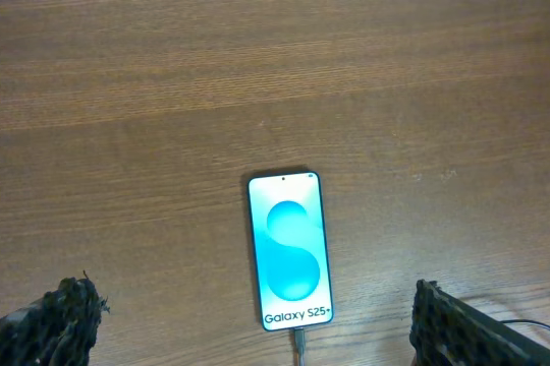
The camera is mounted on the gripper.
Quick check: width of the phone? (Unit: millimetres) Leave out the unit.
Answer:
74
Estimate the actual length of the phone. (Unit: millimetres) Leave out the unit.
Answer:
157
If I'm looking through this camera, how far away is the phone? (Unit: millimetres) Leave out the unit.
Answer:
339
